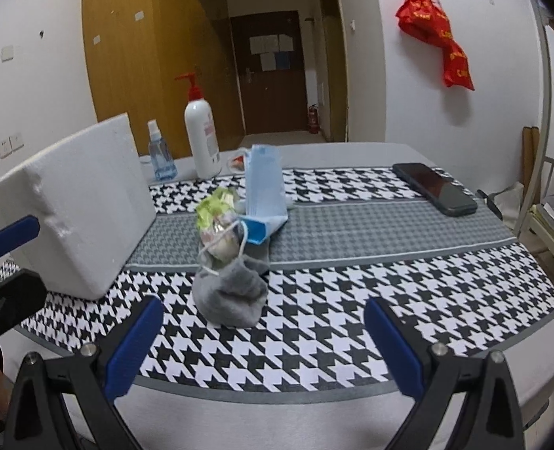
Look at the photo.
From the camera, the white pump bottle at <202, 137> is more distant than the white foam box at <76, 208> by 8.4 in.
The distance separating the small blue spray bottle at <160, 156> and the white foam box at <76, 208> is roughly 11.4 in.
The crumpled grey sock at <233, 295> appears at a camera distance of 6.6 in.
For the small blue spray bottle at <160, 156> versus the dark phone at <435, 188>, the deeper object is the small blue spray bottle.
Of the two, the surface at <354, 278> and the surface at <294, 93>, the farther is the surface at <294, 93>.
In this photo, of the green-yellow snack packet at <217, 216> and the surface at <282, 79>, the one closer to the camera is the green-yellow snack packet at <217, 216>.
The green-yellow snack packet at <217, 216> and the surface at <354, 278> sit about 5.6 in from each other.
The surface at <458, 158> appears at a camera distance of 48.2 in.
